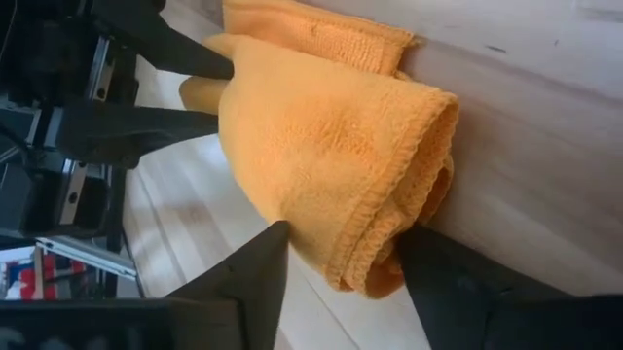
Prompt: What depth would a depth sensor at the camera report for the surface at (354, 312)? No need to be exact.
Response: approx. 134 mm

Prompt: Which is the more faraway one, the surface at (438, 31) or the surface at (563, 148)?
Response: the surface at (438, 31)

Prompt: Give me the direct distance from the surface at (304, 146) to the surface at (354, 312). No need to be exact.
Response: approx. 78 mm

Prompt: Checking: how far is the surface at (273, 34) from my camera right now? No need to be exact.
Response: approx. 156 mm

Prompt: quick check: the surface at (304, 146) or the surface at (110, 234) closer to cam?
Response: the surface at (304, 146)

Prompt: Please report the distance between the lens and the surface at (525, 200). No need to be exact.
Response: approx. 87 mm

